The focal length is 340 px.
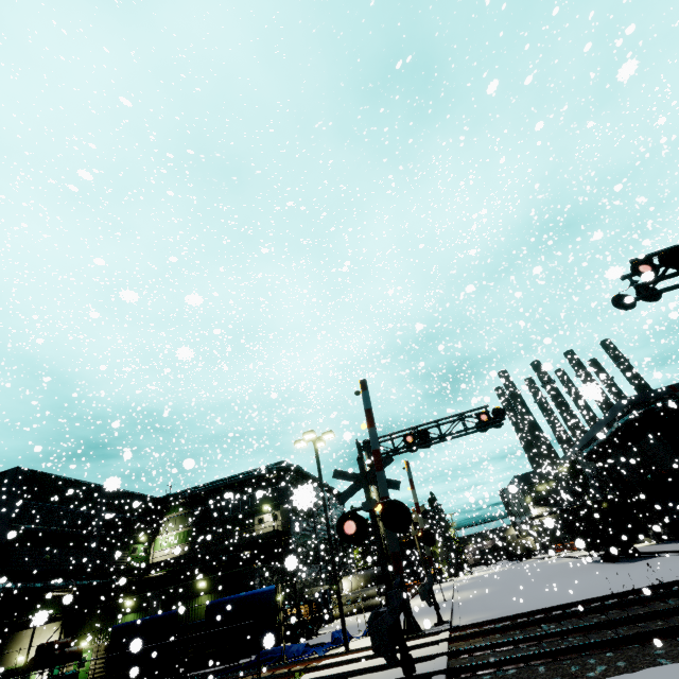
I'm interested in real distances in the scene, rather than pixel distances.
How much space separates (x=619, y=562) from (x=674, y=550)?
467 cm

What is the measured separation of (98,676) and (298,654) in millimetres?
19806

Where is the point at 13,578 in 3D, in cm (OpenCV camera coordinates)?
(-2383, 1747, 2480)

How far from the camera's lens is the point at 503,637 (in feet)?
37.7

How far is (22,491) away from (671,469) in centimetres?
5255

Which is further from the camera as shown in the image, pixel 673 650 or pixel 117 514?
pixel 117 514

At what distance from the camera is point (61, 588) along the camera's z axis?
2625 centimetres

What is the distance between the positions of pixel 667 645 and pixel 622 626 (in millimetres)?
2369

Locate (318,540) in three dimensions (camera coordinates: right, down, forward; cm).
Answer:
(-248, 2406, 4062)

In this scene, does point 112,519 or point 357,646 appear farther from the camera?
point 112,519

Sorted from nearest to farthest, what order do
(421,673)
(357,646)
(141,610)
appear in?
(421,673) < (357,646) < (141,610)

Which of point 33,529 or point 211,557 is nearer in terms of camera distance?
point 33,529

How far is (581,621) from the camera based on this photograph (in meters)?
11.3

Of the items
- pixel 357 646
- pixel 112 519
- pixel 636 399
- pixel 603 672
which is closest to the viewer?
pixel 603 672

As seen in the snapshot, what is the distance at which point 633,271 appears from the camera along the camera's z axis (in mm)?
10289

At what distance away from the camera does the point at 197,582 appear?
1046 inches

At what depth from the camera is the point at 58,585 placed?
26.2 meters

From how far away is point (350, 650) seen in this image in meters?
14.1

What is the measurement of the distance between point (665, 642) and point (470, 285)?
965cm

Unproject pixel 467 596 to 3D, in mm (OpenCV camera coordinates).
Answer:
(10673, 21479, 28344)

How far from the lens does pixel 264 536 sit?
103ft

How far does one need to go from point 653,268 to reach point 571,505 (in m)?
79.0

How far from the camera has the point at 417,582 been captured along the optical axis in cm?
4441
